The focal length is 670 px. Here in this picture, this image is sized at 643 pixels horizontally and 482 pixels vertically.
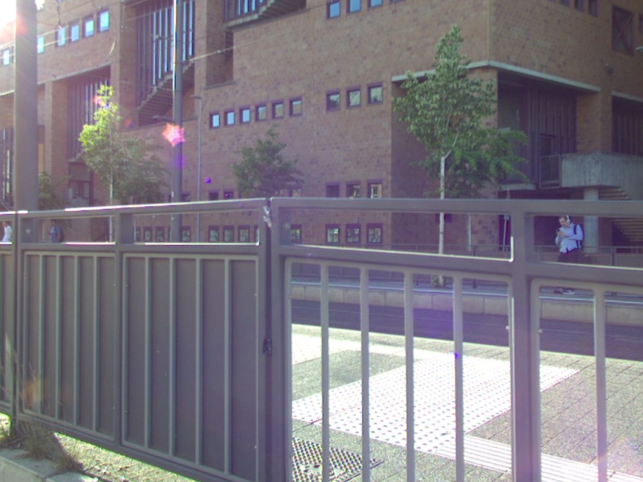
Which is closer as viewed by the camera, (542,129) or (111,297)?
(111,297)

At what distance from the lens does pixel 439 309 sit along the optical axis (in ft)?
41.0

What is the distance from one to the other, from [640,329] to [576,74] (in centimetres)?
2442

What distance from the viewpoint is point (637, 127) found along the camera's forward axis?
38.2 m

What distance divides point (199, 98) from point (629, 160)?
888 inches

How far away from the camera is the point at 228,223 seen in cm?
3696

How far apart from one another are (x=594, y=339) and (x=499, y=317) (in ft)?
8.71

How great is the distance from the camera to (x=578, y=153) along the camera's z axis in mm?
34189

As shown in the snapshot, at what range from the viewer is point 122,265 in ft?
74.6

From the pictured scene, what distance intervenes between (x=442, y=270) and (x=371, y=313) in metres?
2.92

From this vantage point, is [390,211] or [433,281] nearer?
[433,281]

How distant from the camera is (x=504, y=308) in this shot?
11749mm

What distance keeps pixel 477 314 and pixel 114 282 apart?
1065 cm

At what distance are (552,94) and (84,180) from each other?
35.4 metres

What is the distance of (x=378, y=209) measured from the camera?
30993 millimetres

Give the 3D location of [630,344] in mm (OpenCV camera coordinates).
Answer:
(3900, 1269, 8862)

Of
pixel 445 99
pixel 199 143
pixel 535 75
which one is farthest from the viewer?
pixel 199 143

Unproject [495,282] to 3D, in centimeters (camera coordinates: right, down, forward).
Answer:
(377, 89, 1499)

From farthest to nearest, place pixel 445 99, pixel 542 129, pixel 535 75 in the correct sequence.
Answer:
pixel 542 129, pixel 535 75, pixel 445 99

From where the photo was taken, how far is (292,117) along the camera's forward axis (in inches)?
1350

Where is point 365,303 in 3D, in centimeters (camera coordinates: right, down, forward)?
(85, 120, 1345)

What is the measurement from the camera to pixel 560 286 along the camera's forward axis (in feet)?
45.7

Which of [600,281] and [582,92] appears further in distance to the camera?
[582,92]
